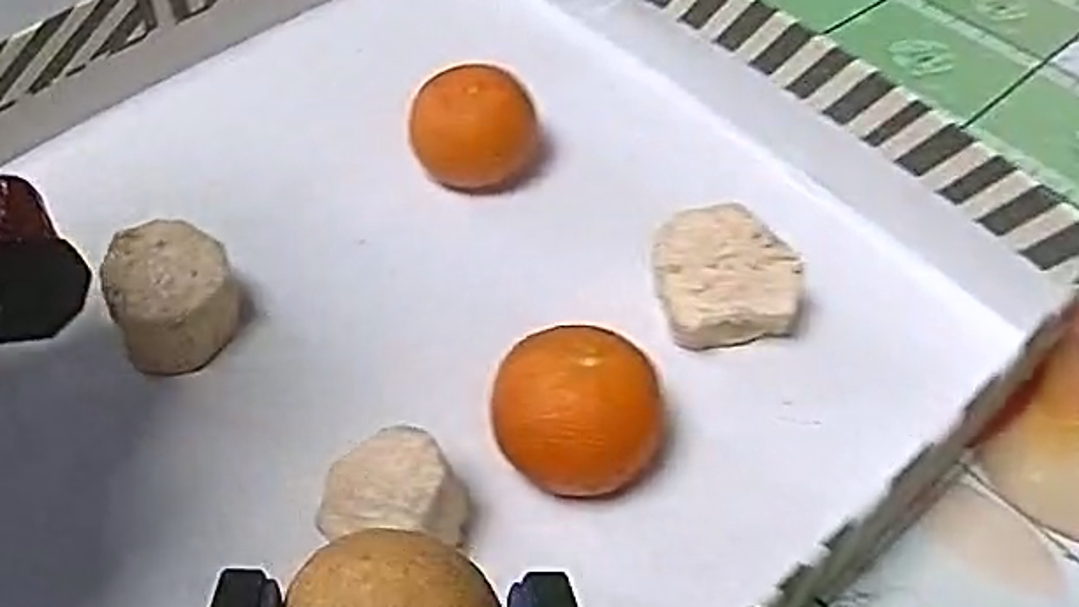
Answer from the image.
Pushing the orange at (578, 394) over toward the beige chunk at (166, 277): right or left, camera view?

left

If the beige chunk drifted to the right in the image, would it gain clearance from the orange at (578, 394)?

no

